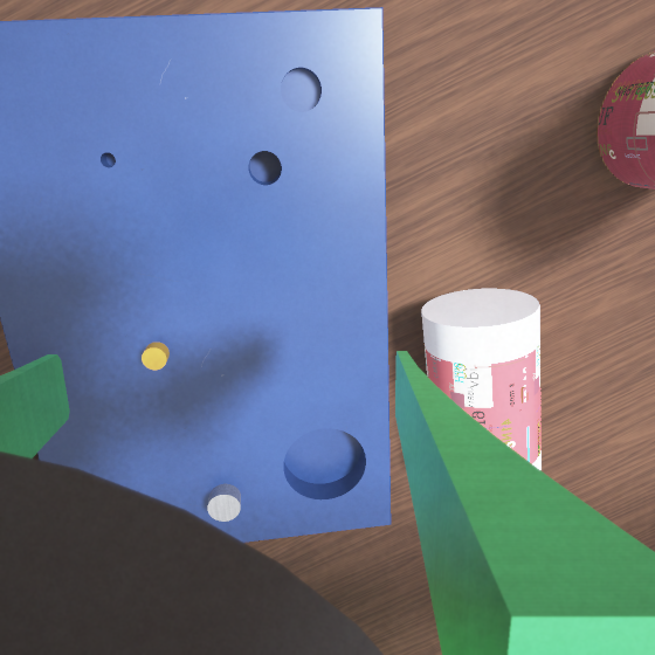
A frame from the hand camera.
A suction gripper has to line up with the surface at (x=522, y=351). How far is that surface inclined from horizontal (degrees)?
21°
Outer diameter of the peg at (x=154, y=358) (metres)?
0.01 metres
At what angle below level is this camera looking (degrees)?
70°
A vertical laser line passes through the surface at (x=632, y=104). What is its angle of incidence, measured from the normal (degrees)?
90°
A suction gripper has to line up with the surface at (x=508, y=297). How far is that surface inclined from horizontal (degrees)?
90°
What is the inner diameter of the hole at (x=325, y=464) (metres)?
0.04 metres
